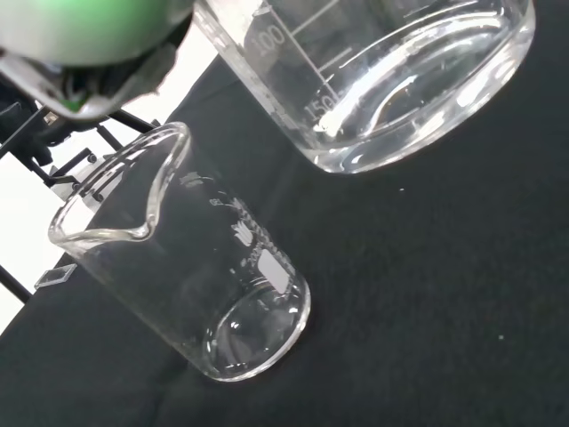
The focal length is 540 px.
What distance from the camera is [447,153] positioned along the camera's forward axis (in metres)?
0.272

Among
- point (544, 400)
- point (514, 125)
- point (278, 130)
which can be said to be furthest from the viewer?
point (278, 130)

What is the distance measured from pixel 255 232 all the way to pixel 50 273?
1.005ft

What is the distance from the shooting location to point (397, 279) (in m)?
0.229

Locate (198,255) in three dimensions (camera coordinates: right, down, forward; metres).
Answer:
(-0.033, 0.016, 0.208)

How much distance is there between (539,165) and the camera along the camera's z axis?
230mm

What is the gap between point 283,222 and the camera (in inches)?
12.34

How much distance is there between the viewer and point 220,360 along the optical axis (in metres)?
0.240

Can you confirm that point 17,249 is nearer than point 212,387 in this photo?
No

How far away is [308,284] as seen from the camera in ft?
0.854

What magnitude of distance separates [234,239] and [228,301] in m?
0.027

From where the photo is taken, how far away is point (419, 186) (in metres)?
0.266

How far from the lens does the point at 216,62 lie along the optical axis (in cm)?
66.0

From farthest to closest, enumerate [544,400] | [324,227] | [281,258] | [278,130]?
[278,130] → [324,227] → [281,258] → [544,400]

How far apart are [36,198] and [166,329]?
2.044 meters

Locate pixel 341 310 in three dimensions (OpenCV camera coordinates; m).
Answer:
(0.024, 0.042, 0.234)

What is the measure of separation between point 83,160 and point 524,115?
322.0 cm

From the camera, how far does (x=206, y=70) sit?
2.157 feet

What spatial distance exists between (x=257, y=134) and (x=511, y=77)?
19.9 centimetres

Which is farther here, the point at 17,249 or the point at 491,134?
the point at 17,249

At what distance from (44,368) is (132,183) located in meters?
0.174

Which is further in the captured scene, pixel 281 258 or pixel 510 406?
pixel 281 258

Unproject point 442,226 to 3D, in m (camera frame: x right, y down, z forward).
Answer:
(0.068, 0.005, 0.237)
